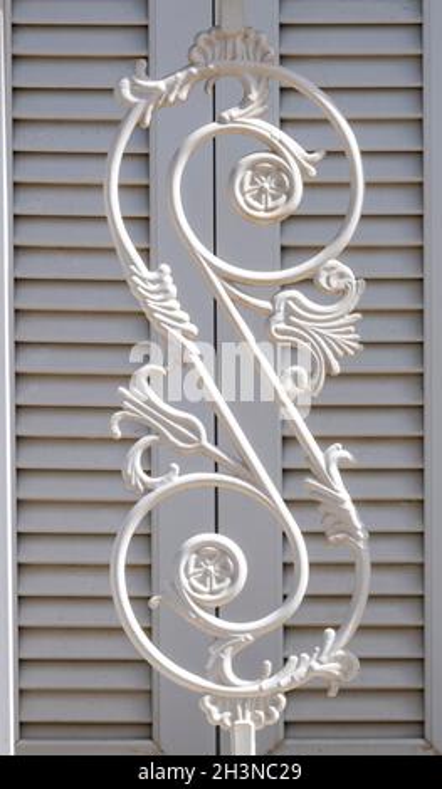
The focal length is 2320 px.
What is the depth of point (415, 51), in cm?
324.9
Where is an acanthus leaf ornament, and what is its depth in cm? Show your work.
Location: (185, 432)
Opposite edges: (236, 34), (236, 744)
Size in the image = 744 - 34 = 710 px
Physical size ~ 80.0 cm
Depth = focal length * physical size / size in the image = 2320 * 80.0 / 710 = 261.4 cm
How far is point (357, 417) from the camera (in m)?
3.25
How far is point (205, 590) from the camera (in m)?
2.60
